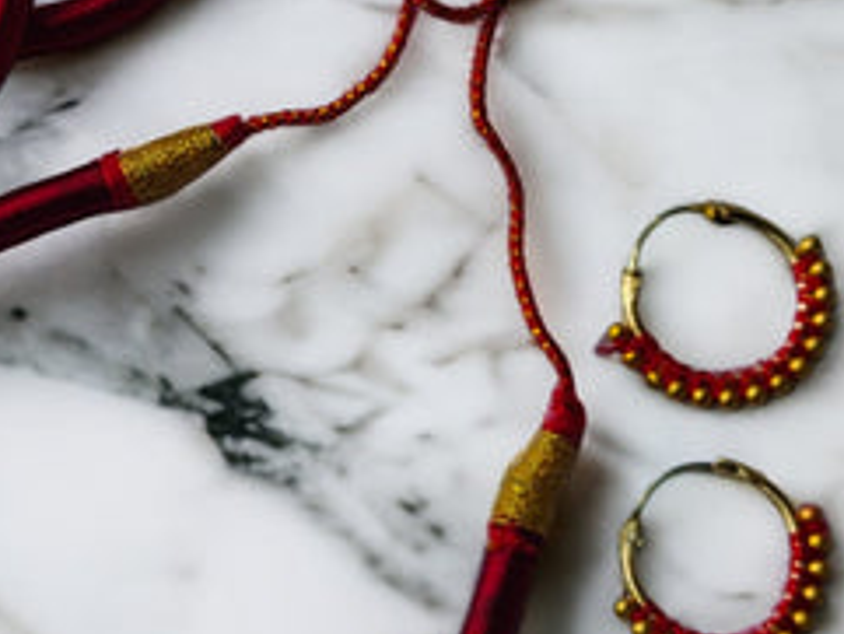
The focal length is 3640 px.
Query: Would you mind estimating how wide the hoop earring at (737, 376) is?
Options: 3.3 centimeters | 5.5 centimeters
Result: 3.3 centimeters
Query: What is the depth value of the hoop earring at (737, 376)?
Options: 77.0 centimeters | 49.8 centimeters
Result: 49.8 centimeters
